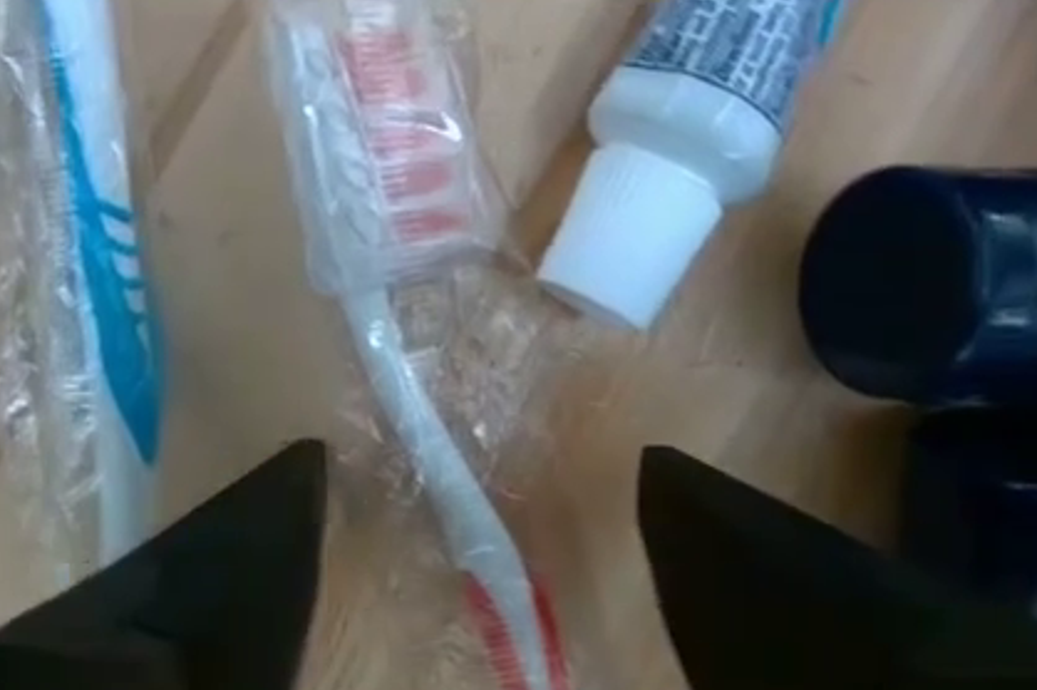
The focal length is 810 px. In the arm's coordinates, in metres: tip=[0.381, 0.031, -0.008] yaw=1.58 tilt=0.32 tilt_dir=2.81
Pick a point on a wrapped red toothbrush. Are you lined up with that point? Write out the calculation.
Wrapped red toothbrush: pixel (403, 286)
Spot straight below the gripper: (476, 468)
Gap right in the picture ≈ -0.011 m
Gap up in the picture ≈ 0.025 m
Picture right, in the arm's axes = (cos(yaw), sin(yaw)) = (cos(1.58), sin(1.58)) = (-0.009, 1.000)
Picture up, in the arm's axes = (-sin(yaw), cos(yaw)) = (-1.000, -0.009)
Move = gap right · picture right + gap up · picture up = -0.011 · (-0.009, 1.000) + 0.025 · (-1.000, -0.009) = (-0.025, -0.011) m
New position = tip + move = (0.381, 0.031) + (-0.025, -0.011) = (0.356, 0.020) m
Length of the move = √((-0.025)² + (-0.011)²) = 0.027 m
Lined up (within 0.02 m)? 0.027 ≥ 0.02, so no
